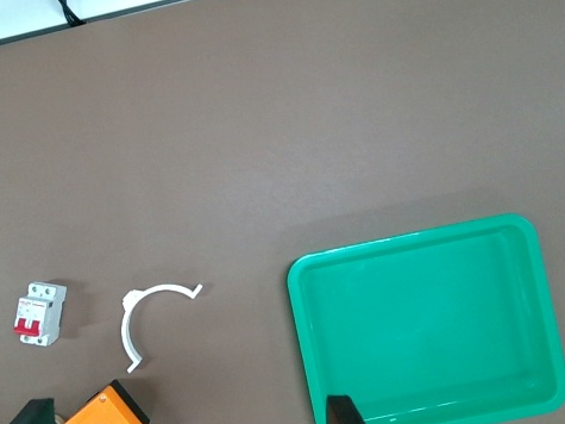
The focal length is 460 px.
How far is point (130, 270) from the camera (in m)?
0.631
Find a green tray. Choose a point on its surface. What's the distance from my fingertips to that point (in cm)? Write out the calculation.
Where the fingertips would meet: pixel (191, 405), depth: about 16.4 cm
Green tray: pixel (428, 325), depth: about 61.9 cm
Ahead = object depth - fingertip depth = 61.9 - 16.4 = 45.5 cm
Right of the fingertips: about 29.1 cm
Down from the fingertips: about 5.9 cm
Distance = sqrt(ahead^2 + right^2 + down^2) = sqrt(45.5^2 + 29.1^2 + 5.9^2) = 54.3 cm
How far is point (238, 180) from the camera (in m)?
0.629
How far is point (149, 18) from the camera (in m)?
0.633
